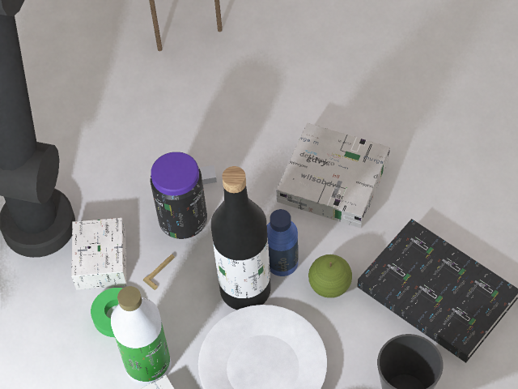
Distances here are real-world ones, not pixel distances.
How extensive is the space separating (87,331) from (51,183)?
8.77 inches

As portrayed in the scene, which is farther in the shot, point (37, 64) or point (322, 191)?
point (37, 64)

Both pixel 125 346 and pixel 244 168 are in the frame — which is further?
pixel 244 168

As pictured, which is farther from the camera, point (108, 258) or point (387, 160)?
point (387, 160)

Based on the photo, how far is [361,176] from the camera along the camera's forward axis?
180.8cm

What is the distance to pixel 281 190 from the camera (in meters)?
1.800

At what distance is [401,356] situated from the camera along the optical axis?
5.330 ft

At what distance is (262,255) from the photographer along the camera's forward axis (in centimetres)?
162.4

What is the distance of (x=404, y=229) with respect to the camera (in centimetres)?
176.6

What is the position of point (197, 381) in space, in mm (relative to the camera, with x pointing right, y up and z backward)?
(-88, -265, -1673)

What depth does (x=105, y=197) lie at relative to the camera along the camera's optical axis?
1848 millimetres

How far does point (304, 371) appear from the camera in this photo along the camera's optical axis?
1.666 metres

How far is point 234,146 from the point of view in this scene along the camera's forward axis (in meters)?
1.891

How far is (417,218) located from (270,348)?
1.027 ft

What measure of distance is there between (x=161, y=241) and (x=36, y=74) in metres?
0.402

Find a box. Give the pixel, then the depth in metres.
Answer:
[99,254], 1.743 metres

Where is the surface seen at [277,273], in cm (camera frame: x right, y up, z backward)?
(2.7, -11.8, -175.5)

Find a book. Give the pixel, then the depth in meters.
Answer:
(438, 289), 1.709 meters

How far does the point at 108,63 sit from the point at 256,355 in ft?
1.973
